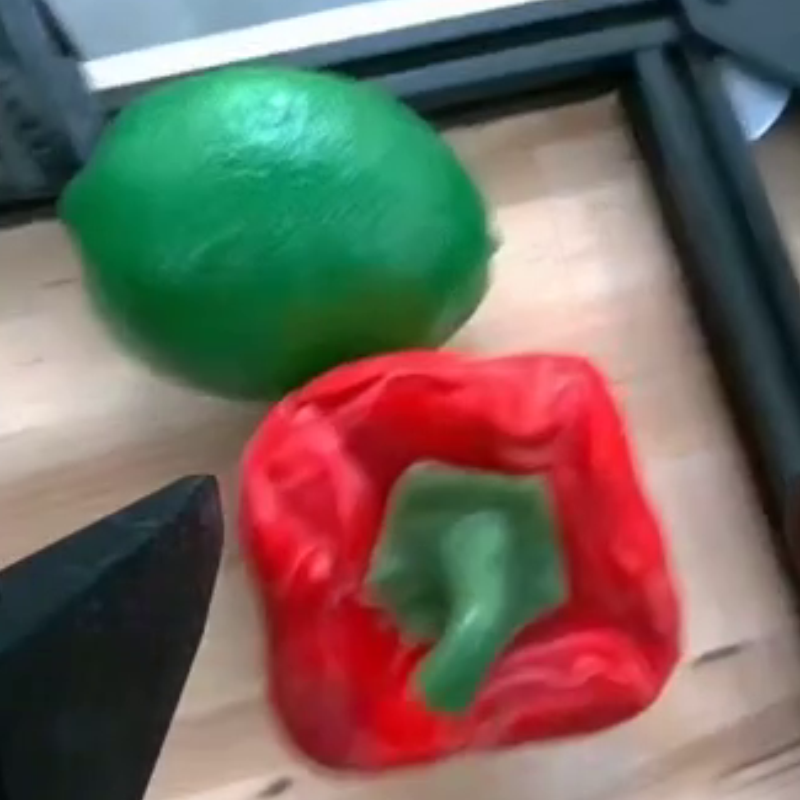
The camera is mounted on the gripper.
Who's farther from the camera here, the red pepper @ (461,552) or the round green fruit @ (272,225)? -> The round green fruit.
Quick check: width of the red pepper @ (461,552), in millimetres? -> Around 63 mm, I'd say.
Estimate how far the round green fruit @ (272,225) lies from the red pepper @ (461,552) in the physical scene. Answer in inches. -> Just about 2.7 in.
